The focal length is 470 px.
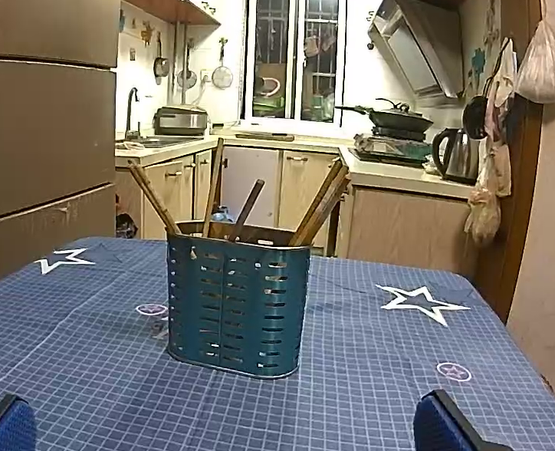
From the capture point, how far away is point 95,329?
1.764ft

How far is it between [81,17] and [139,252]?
692 mm

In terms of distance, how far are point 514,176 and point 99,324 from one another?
135.5 cm

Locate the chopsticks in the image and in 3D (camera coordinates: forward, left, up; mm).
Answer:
(320, 203), at (468, -42, 22)

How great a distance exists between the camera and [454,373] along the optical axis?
1.625ft

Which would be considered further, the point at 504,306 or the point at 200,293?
the point at 504,306

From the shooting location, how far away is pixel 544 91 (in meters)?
1.228

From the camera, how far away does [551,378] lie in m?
1.483

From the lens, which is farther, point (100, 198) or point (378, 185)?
point (378, 185)

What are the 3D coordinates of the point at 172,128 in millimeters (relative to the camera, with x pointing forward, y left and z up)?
(3212, 721, 687)

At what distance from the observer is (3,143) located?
2.875 feet

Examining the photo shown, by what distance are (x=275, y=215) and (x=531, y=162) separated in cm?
206.9

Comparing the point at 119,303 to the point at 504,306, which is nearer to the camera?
the point at 119,303

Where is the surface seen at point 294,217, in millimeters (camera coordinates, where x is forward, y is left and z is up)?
(3216, -118, 55)

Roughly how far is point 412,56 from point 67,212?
2083mm

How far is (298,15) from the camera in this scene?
345.5 centimetres

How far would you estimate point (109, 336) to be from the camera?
52.2cm

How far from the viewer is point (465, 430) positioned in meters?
0.091
